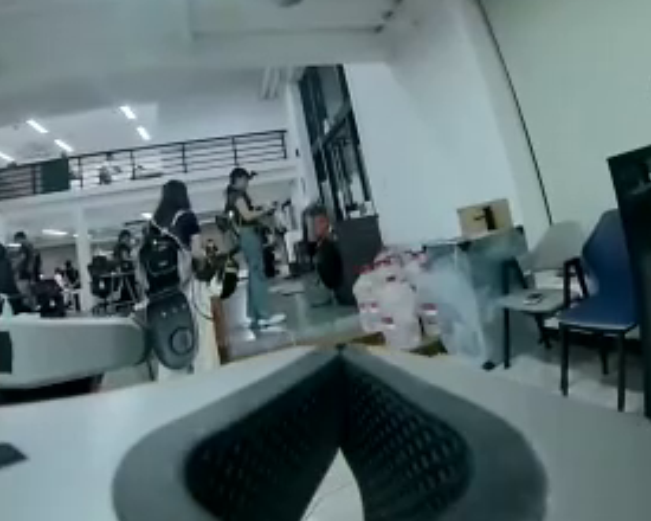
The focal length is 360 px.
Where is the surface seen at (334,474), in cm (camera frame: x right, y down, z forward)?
(3.2, 92.9, 149.7)

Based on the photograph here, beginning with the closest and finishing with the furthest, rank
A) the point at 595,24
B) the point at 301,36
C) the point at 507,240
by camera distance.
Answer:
the point at 595,24 < the point at 507,240 < the point at 301,36

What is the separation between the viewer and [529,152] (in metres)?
2.17

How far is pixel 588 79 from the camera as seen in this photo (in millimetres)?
1558

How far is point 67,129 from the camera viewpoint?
5545 mm

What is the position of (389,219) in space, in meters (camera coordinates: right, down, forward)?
(0.743, -0.471, 4.098)

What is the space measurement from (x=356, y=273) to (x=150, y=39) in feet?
9.19

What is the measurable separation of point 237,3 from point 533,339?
3.24 meters

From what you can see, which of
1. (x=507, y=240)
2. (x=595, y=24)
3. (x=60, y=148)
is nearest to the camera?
(x=595, y=24)

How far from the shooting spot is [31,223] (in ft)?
19.52

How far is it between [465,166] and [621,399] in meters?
1.93

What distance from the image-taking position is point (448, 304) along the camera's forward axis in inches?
93.17

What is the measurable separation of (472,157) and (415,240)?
4.208ft

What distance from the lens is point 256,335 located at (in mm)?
3131

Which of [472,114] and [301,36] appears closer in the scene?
[472,114]

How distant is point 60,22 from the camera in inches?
75.09

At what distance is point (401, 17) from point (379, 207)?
2208mm

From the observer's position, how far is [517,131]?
215.0 cm

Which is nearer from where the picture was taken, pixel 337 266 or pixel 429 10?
pixel 429 10

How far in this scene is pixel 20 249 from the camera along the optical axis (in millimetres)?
5144

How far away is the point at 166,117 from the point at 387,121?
444.5cm

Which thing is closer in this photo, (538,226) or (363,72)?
(538,226)

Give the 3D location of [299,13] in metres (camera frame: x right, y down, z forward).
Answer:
(-0.251, -2.076, 2.549)
